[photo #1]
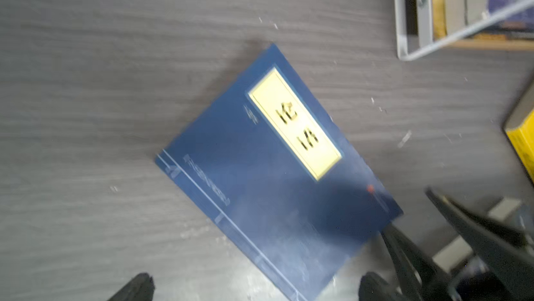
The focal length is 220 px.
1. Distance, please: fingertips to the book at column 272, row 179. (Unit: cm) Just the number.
9.9
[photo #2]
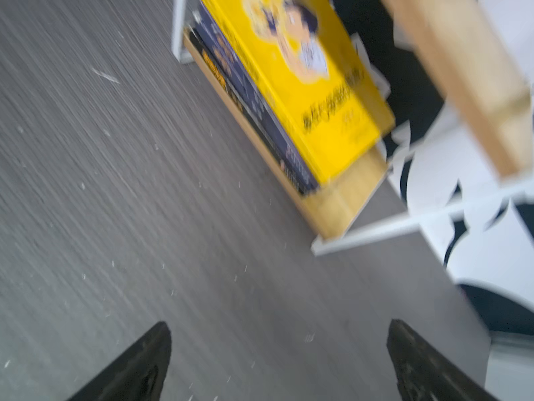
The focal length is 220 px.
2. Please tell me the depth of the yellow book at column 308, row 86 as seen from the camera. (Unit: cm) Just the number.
23.8
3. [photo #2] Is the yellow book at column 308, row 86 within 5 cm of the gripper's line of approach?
No.
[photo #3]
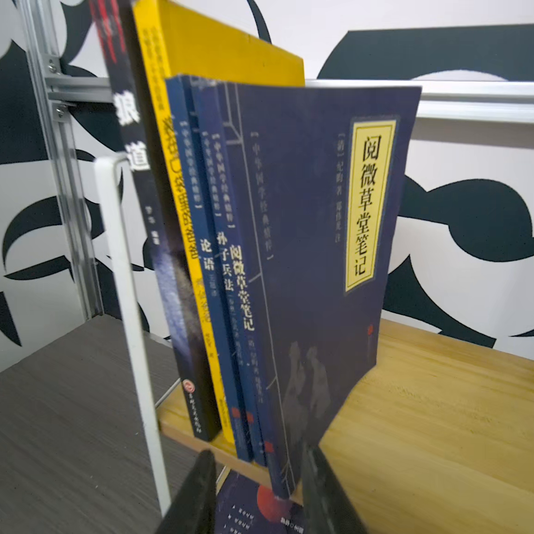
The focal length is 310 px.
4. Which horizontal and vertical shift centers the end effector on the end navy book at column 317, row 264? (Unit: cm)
3.2 right / 1.9 up
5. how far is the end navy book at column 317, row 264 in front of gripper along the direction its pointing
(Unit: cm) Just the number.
9.3
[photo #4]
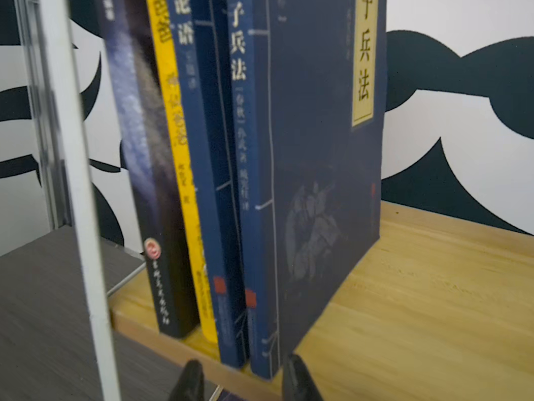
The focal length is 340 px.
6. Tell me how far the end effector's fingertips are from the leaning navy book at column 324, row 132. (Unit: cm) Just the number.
8.8
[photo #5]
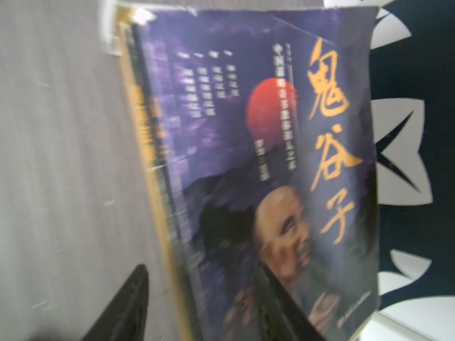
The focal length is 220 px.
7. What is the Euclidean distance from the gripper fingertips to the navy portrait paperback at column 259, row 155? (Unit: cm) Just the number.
6.3
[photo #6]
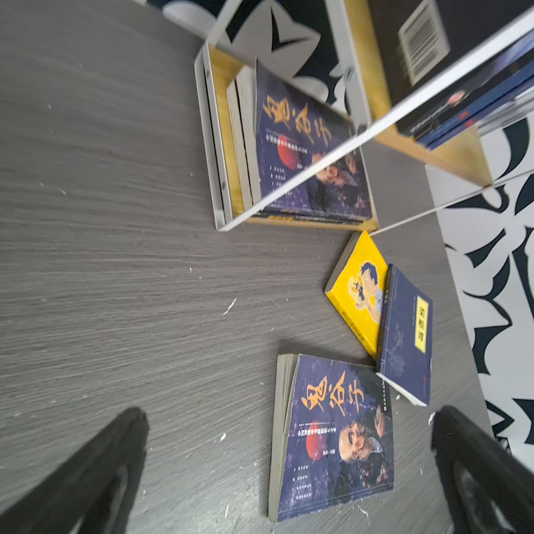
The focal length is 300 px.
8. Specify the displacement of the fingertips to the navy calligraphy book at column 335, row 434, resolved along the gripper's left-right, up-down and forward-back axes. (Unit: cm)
6.0 right / 25.7 down / 17.1 forward
